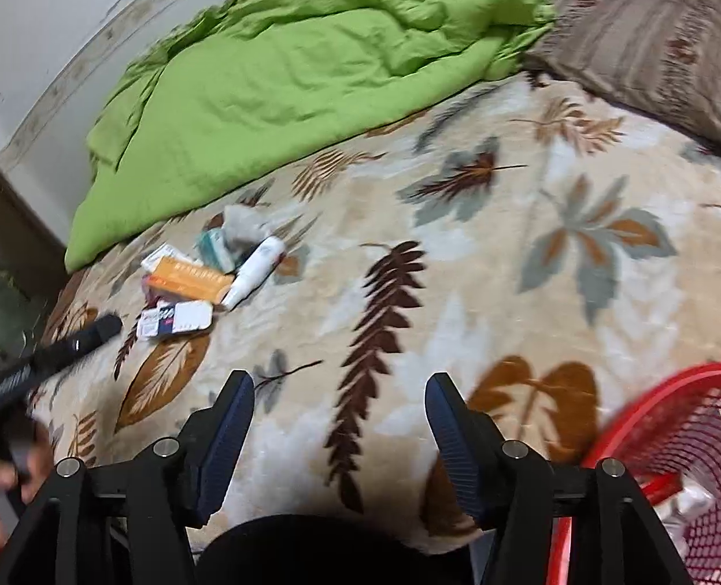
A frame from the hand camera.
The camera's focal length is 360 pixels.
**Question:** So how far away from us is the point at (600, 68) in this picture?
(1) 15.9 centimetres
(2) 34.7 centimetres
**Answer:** 2

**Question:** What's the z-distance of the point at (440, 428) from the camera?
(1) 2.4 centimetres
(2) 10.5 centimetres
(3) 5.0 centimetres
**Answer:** 2

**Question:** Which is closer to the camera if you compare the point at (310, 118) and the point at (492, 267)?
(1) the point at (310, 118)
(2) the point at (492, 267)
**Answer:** 2

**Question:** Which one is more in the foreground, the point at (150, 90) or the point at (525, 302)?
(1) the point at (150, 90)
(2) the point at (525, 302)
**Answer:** 2

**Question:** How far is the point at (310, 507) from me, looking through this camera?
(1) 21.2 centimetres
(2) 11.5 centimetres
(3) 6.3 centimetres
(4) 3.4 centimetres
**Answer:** 1

